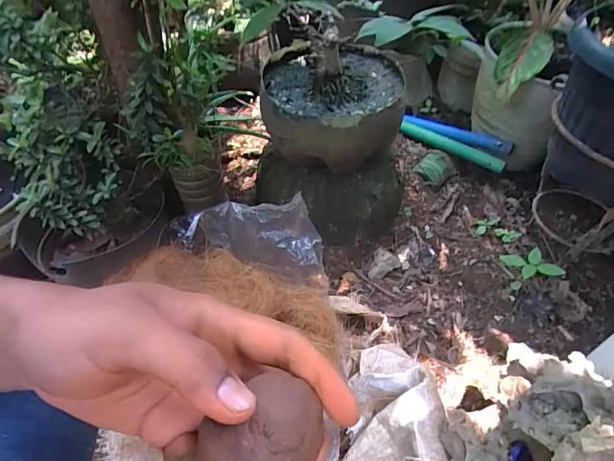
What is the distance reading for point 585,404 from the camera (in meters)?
0.448

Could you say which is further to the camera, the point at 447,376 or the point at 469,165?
the point at 469,165

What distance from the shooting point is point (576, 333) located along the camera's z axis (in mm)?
734

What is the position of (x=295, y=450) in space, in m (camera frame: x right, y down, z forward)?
(-0.004, 0.084, 0.160)

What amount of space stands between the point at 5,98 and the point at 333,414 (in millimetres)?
1241

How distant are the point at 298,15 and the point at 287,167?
24.3 centimetres

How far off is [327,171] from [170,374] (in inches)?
23.91

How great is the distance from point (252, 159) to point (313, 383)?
2.900 feet

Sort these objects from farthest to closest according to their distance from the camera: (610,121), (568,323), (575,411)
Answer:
(568,323), (610,121), (575,411)

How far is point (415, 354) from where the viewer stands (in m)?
0.699

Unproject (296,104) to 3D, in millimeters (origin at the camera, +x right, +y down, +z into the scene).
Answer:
(-17, -201, 671)

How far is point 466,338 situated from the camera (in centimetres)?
72.2

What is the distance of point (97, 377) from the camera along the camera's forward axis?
6.39 inches

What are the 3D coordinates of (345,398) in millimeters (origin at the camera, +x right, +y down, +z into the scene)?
(16, 70, 175)

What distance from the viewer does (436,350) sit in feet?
2.315

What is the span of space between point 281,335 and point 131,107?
0.487 meters

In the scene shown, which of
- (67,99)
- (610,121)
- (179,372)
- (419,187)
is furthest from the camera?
(419,187)

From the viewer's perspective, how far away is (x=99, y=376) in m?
0.162

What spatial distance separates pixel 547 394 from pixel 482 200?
0.522 m

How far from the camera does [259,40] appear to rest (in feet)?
3.545

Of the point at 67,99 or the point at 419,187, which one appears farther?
the point at 419,187

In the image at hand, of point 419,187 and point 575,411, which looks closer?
point 575,411

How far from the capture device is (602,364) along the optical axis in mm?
583
